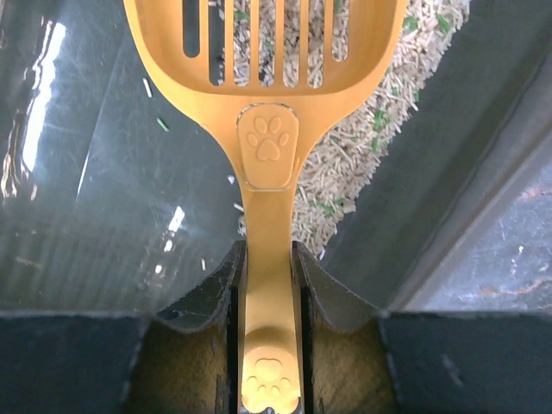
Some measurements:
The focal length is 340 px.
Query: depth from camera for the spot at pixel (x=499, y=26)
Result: Approximately 173 millimeters.
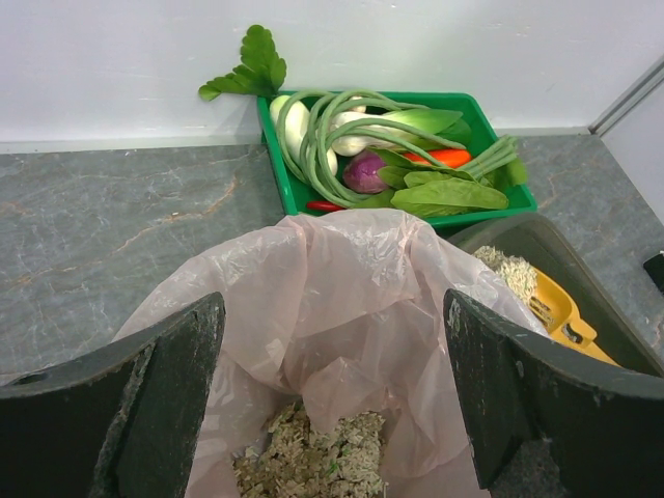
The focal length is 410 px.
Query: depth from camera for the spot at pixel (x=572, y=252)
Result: Approximately 512 millimeters.
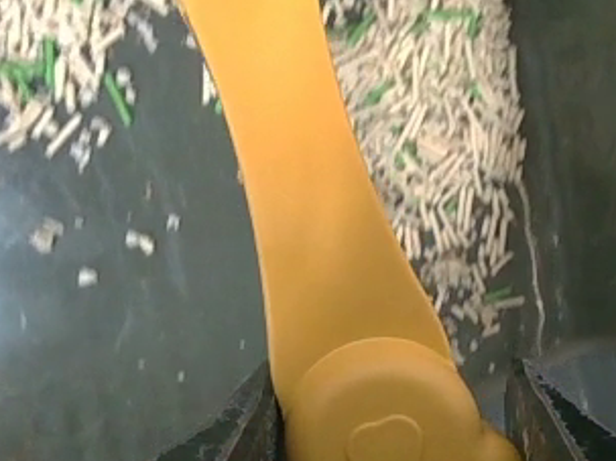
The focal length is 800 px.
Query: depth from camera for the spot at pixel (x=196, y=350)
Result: Approximately 216 millimeters.
